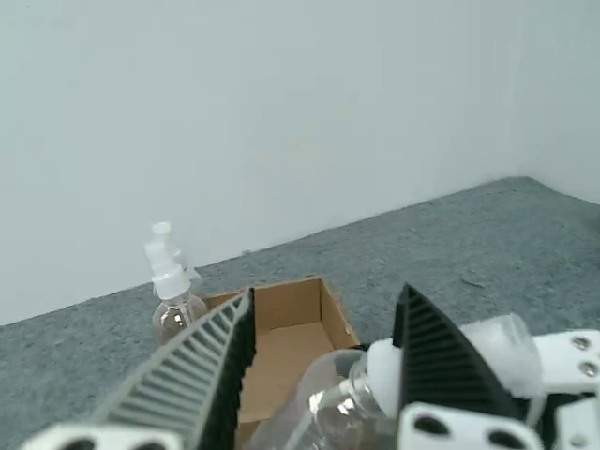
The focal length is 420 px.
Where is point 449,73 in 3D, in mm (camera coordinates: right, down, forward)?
(238, -242, 667)

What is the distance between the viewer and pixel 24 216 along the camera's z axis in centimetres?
52.3

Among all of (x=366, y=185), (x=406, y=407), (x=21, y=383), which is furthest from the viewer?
(x=366, y=185)

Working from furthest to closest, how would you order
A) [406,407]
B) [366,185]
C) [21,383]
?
[366,185], [21,383], [406,407]

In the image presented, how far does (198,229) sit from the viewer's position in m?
0.609

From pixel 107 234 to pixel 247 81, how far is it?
0.910 ft

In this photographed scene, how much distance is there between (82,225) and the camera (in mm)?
554

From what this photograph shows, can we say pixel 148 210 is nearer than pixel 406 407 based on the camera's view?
No

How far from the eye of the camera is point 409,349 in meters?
0.093

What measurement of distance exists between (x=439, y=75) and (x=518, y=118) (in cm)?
20.2

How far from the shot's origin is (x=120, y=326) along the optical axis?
0.527 meters

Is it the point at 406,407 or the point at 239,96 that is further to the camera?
the point at 239,96

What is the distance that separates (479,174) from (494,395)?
30.31 inches

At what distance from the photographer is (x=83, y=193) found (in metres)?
0.537

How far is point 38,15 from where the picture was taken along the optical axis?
0.449m

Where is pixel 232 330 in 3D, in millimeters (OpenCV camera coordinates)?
(-16, 25, 103)

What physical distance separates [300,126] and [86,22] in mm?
284

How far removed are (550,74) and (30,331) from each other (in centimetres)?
83.8

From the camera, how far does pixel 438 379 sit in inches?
3.23

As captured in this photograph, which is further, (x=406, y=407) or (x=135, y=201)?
(x=135, y=201)

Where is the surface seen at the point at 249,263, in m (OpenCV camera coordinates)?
(-0.070, 0.053, 0.612)

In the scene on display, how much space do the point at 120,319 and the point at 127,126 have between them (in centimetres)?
24.2

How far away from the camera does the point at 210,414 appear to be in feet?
0.262
